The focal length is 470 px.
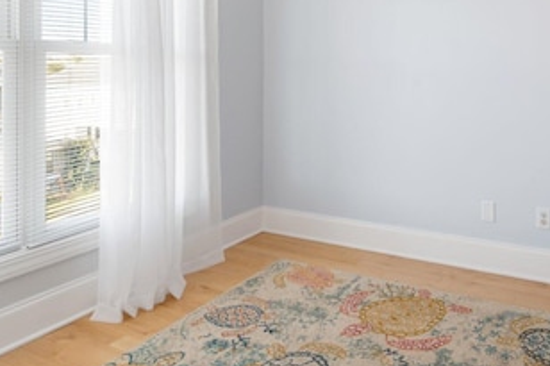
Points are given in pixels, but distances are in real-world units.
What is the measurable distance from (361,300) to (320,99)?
1527 millimetres

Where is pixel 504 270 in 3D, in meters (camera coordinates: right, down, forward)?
(1.48, 0.57, 2.83)

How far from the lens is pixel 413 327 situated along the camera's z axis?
237 cm

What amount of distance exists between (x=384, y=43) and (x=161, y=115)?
1513 millimetres

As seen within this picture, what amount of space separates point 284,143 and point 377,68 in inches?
39.0

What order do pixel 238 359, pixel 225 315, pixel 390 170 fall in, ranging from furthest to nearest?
1. pixel 390 170
2. pixel 225 315
3. pixel 238 359

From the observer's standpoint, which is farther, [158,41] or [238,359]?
[158,41]

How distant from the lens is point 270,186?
3.90 metres

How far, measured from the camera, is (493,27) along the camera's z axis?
102 inches

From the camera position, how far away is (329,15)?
3.32m

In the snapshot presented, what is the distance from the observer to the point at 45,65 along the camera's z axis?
2.58 metres

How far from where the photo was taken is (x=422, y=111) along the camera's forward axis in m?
3.01

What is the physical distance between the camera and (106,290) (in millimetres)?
2777

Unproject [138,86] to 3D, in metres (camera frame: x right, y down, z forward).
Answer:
(-0.69, -0.54, 2.68)

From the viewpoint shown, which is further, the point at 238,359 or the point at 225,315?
the point at 225,315

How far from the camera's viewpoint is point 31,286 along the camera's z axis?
268 centimetres

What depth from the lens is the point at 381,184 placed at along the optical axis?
3307 mm

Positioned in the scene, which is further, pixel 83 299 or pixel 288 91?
pixel 288 91

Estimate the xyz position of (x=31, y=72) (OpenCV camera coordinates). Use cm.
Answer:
(-112, -56, 253)

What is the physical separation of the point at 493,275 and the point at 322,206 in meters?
1.36

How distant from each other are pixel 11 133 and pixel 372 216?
2.16 meters

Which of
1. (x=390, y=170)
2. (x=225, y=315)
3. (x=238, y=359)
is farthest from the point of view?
(x=390, y=170)

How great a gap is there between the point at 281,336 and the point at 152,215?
38.8 inches
